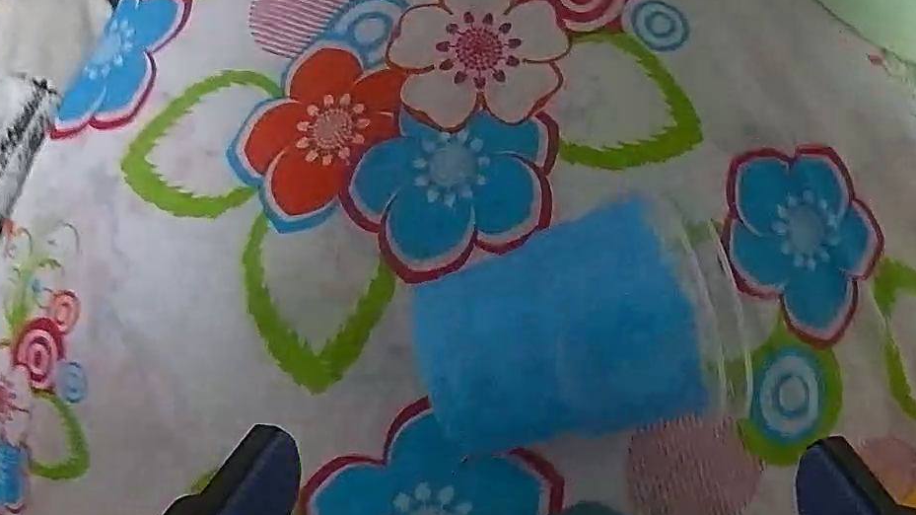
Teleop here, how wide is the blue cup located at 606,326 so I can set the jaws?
5.8cm
